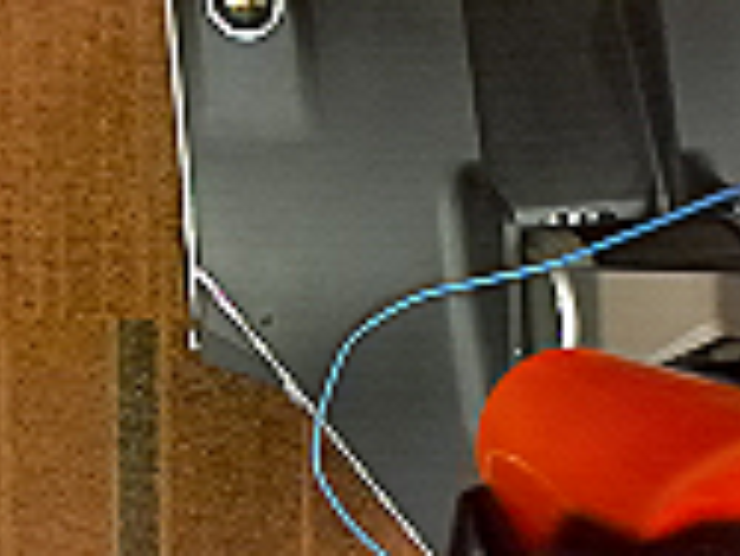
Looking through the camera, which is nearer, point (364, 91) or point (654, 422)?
point (654, 422)

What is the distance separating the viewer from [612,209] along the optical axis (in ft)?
1.563

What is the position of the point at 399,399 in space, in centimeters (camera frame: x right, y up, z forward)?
(2.3, -9.2, 40.8)

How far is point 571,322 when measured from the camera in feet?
1.092

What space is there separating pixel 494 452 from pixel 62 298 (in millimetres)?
650

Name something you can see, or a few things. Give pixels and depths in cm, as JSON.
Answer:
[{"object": "orange-red bowl", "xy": [677, 446], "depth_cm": 8.8}]

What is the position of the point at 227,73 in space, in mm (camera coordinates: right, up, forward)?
(-103, 149, 397)

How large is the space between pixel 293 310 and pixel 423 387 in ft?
0.380

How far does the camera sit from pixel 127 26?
2.130 feet

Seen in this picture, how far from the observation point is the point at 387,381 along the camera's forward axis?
0.412 m

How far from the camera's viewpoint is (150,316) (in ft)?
2.206

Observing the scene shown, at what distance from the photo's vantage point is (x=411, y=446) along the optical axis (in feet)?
1.327

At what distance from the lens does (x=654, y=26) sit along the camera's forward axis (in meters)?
0.474

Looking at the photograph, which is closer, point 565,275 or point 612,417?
point 612,417

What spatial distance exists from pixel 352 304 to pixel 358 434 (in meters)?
0.098

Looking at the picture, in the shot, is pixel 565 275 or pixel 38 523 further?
pixel 38 523

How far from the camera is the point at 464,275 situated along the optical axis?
0.398 meters

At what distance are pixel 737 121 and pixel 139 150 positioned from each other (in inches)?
25.33
